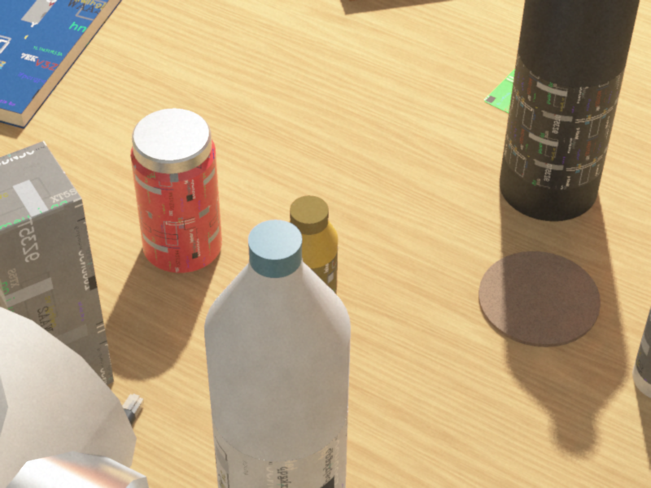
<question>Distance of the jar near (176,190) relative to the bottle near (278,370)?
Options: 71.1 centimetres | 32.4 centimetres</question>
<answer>32.4 centimetres</answer>
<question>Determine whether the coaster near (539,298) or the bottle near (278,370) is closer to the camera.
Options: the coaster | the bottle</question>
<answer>the bottle</answer>
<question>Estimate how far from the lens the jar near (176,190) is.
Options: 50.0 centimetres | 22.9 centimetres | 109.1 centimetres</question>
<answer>109.1 centimetres</answer>
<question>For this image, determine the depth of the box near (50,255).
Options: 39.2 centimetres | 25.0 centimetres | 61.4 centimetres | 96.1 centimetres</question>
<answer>96.1 centimetres</answer>
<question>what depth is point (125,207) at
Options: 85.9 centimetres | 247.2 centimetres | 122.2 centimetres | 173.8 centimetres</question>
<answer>122.2 centimetres</answer>
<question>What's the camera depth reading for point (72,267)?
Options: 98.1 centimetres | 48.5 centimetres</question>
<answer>98.1 centimetres</answer>
